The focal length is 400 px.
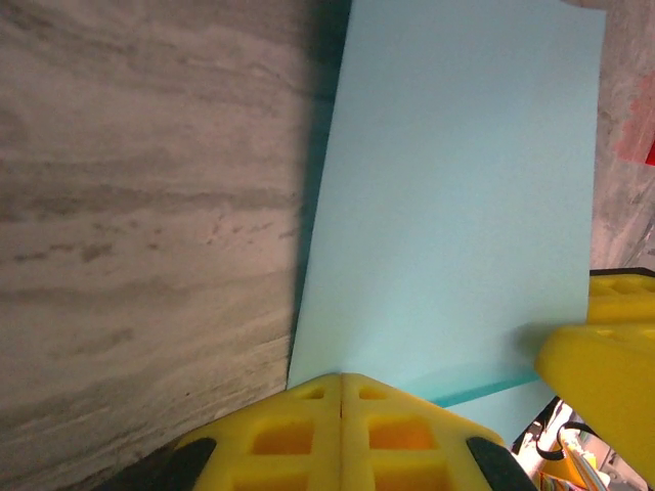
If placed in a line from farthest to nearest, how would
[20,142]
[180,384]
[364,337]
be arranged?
[364,337] > [180,384] > [20,142]

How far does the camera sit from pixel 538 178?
10.3cm

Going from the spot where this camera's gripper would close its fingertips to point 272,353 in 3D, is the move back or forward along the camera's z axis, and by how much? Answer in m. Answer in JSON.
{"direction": "back", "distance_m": 0.019}

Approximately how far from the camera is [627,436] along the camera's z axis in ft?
0.314

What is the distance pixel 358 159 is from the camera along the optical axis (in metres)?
0.069

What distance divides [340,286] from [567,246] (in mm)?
74

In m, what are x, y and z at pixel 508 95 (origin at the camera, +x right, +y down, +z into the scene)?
(0.039, -0.033, 0.089)

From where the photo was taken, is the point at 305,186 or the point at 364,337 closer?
the point at 305,186

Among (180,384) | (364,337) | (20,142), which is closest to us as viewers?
(20,142)

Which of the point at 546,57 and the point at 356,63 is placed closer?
the point at 356,63

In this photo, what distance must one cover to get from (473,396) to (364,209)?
77 millimetres

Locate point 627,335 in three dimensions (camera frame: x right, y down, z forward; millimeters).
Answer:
(78, 23, 104)

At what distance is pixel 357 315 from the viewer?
3.31 inches

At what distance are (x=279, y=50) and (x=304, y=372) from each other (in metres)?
0.059

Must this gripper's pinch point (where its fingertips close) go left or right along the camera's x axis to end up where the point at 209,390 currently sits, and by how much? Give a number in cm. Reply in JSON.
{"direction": "left", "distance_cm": 2.1}

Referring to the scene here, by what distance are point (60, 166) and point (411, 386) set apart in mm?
91

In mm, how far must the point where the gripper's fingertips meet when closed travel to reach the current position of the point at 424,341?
25

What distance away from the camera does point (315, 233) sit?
0.227 feet

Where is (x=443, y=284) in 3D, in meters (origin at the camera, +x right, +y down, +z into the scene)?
(0.027, 0.009, 0.097)

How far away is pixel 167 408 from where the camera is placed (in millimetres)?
61

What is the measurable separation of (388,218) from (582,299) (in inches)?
3.08

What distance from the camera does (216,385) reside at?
6.6cm

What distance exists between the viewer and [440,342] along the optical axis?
104mm

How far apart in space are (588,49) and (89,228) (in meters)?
0.119

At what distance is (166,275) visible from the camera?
2.06 inches

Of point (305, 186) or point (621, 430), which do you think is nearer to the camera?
point (305, 186)

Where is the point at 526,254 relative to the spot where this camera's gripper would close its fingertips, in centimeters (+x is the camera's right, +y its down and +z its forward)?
(5.1, -3.3, 1.5)
